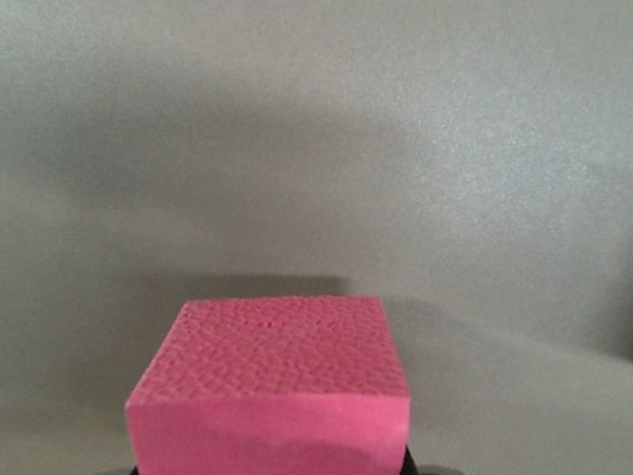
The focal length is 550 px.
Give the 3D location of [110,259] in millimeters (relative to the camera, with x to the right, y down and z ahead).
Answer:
(-74, 8, 194)

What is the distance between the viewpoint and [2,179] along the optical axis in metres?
0.191

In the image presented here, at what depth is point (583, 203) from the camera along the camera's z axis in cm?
18.4

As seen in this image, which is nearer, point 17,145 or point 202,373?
point 202,373

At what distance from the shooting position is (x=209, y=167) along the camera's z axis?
0.187 m

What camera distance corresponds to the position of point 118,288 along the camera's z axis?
7.70 inches

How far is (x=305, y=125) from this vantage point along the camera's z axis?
0.602 feet

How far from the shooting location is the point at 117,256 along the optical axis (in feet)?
0.635

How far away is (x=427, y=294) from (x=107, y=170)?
4.72 inches

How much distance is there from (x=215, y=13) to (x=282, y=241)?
0.260 ft

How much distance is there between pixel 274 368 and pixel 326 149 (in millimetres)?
90

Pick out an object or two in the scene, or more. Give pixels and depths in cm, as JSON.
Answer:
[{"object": "pink cube", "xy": [270, 409], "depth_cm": 10.6}]

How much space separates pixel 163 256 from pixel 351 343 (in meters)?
0.092

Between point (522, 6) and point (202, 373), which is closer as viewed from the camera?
point (202, 373)

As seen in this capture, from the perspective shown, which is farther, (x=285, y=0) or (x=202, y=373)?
(x=285, y=0)

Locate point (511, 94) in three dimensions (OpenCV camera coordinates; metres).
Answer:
(0.065, -0.047, 0.179)

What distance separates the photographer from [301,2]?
0.581 feet

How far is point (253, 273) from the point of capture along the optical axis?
0.632 feet
